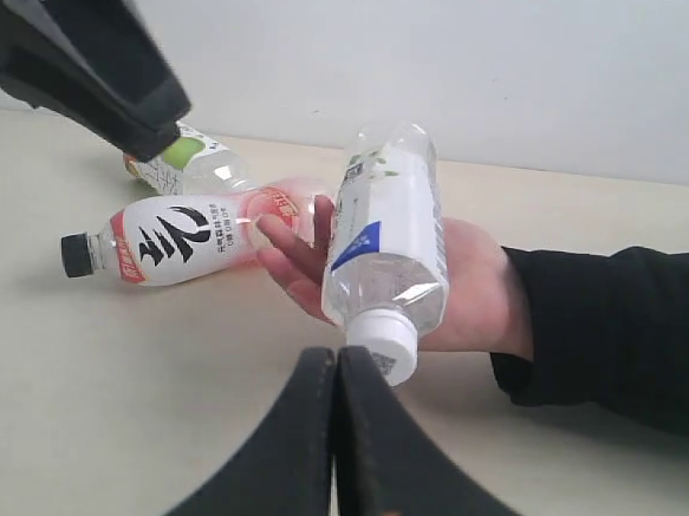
1. Depth difference? the surface at (64, 423) vs. the surface at (381, 390). [inches] Number only.
9.7
2. distance camera the surface at (264, 496)
[inches] Number only.
2.7
3. What depth does the camera see the surface at (652, 87) at? [inches] Number only.
24.0
4. Any idea how far the surface at (394, 330) is from the surface at (275, 347)? [inches] Number only.
9.0
5. Checking: how far is the surface at (96, 45) from my camera right now? [inches] Number only.
8.4
6. Which of these is closer to the viewer: the surface at (394, 330) or the surface at (275, 347)?
surface at (394, 330)
